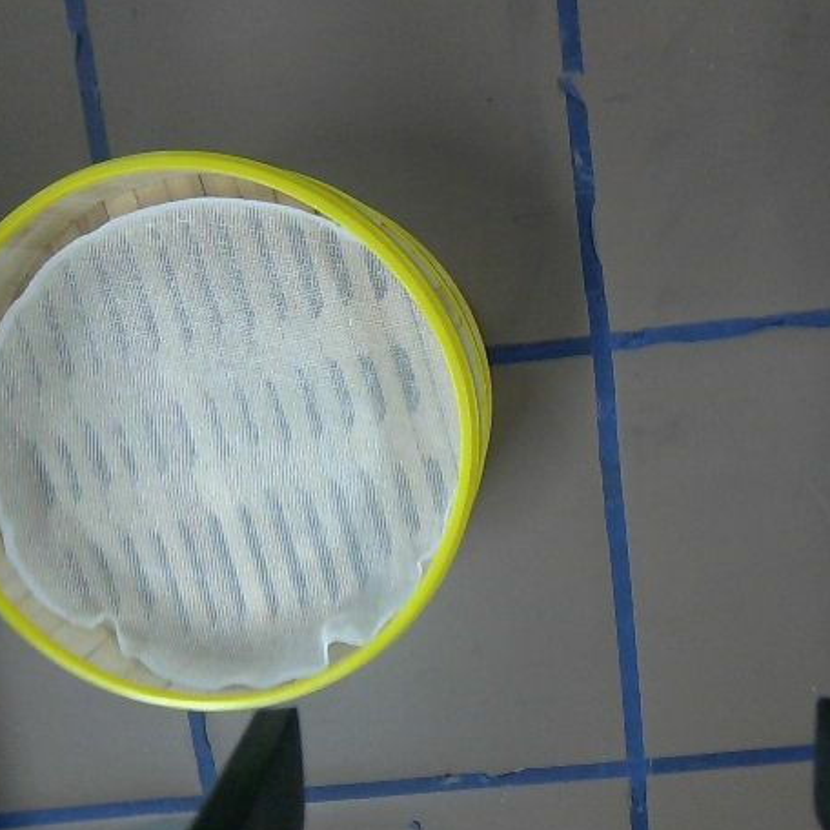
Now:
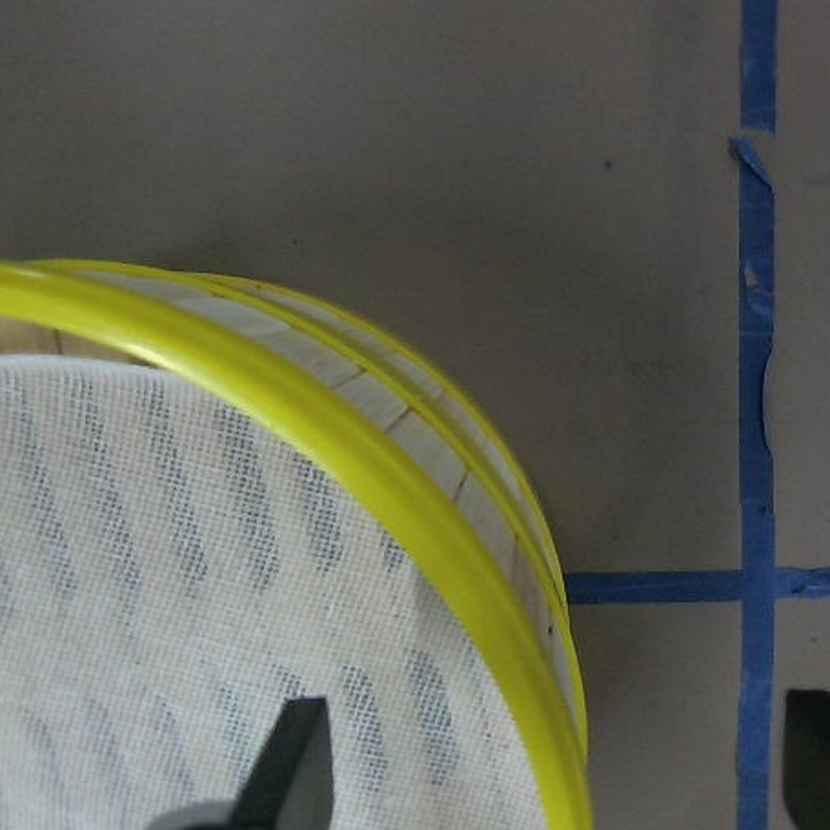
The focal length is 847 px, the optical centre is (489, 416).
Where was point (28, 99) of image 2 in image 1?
[153, 86]
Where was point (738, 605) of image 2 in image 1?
[590, 357]
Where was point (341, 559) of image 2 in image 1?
[354, 297]
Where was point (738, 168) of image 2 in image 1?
[564, 95]
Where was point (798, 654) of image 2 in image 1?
[628, 385]
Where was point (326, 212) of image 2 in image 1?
[330, 139]
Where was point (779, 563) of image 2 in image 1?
[612, 329]
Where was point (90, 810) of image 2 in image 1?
[237, 438]
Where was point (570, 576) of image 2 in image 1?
[490, 347]
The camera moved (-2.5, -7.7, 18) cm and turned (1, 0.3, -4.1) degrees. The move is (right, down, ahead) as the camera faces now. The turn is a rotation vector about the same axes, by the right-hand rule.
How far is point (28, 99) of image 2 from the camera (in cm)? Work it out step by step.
Same point in image 1: (153, 86)
Lens distortion: small
With the camera's turn undone = (153, 86) rotated by (-1, -0.3, 4.1) degrees = (174, 79)
Shift in x = 174 − 28 = 146 px
Pixels from centre = 174 − 489 = -315 px
Depth = (focal length × move right − pixels from centre × move ahead) ÷ shift = (847 × (-2.5) − (-315) × 18) ÷ 146 = (-2117.5 − (-5670)) ÷ 146 = 3552.5 ÷ 146 = 24.3 cm
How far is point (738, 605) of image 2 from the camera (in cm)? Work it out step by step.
Same point in image 1: (590, 357)
Lens distortion: small
With the camera's turn undone = (590, 357) rotated by (-1, -0.3, 4.1) degrees = (589, 379)
Shift in y = 379 − 605 = -226 px
Pixels from centre = 379 − 416 = -37 px
Depth = (focal length × move down − pixels from centre × move ahead) ÷ shift = (847 × (-7.7) − (-37) × 18) ÷ (-226) = (-6521.9 − (-666)) ÷ (-226) = -5855.9 ÷ (-226) = 25.9 cm
